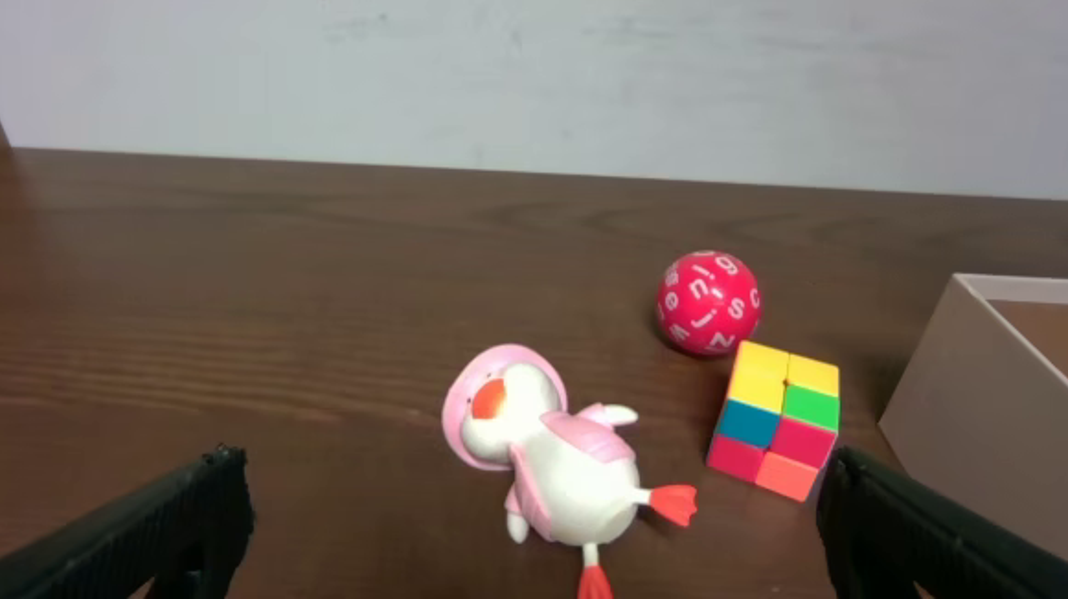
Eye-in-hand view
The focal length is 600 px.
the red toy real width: 6 cm.
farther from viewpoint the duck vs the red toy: The red toy.
